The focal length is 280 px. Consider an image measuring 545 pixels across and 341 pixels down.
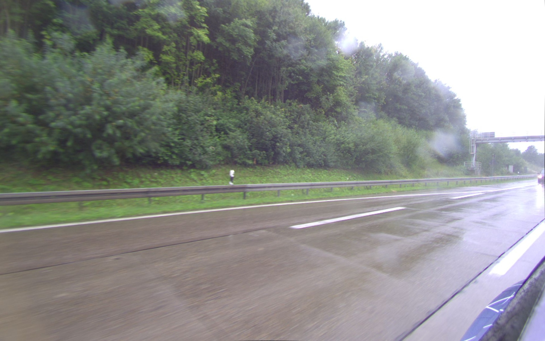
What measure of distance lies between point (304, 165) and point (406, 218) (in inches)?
508

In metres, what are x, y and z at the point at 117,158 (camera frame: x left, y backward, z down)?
(6.18, -11.46, -0.32)

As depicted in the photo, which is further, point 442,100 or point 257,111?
point 442,100

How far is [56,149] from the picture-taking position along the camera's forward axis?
1168cm

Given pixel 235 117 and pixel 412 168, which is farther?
pixel 412 168

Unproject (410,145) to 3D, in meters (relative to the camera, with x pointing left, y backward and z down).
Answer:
(-16.93, -33.71, -2.54)

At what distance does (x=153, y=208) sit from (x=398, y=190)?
1580cm

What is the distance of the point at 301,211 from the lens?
9420mm

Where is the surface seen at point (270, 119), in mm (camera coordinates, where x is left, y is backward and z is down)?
(-135, -20372, -3292)

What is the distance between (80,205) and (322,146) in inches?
645

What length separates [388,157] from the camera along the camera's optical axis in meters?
28.9

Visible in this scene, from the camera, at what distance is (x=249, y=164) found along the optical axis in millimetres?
17790

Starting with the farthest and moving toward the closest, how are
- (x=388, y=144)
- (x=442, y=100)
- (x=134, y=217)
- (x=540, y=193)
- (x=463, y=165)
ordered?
(x=442, y=100) → (x=463, y=165) → (x=388, y=144) → (x=540, y=193) → (x=134, y=217)

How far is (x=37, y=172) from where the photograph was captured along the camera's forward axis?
1106cm

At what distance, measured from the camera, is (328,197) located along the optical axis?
1422 cm

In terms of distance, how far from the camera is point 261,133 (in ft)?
58.5

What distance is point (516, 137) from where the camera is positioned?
41.4 meters

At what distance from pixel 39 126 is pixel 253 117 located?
1077 centimetres

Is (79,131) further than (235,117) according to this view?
No

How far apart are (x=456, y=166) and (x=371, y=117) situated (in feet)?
52.7

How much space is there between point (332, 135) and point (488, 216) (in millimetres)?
14622

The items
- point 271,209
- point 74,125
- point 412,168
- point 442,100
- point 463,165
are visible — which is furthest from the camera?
point 442,100

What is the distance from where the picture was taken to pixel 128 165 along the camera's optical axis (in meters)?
13.6
